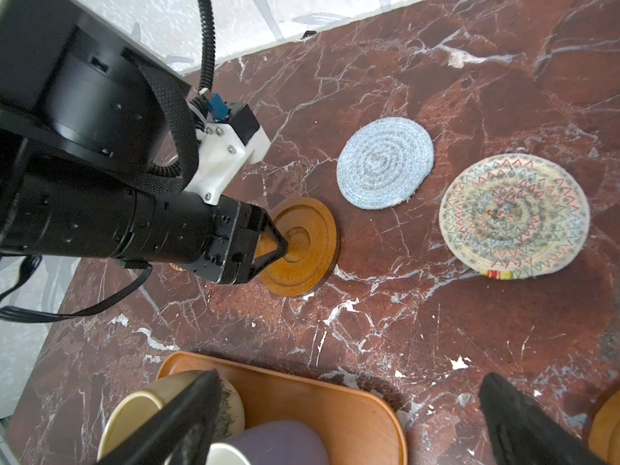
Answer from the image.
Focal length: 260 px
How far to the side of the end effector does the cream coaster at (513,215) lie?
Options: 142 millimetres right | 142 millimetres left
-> 142 millimetres right
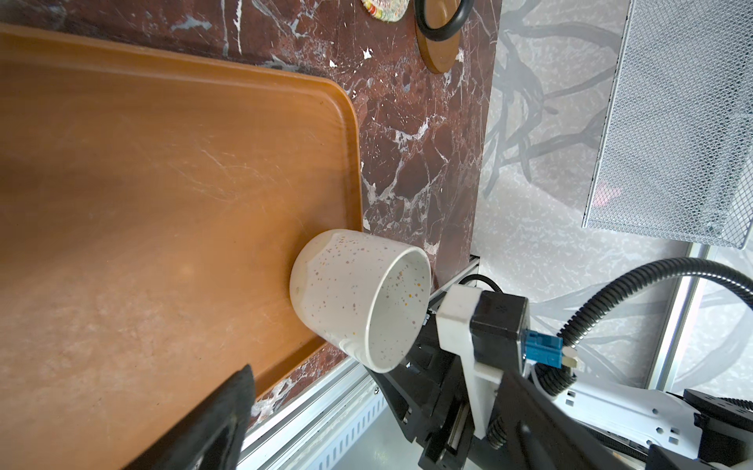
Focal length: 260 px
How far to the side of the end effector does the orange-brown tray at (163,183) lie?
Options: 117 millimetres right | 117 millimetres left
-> 117 millimetres left
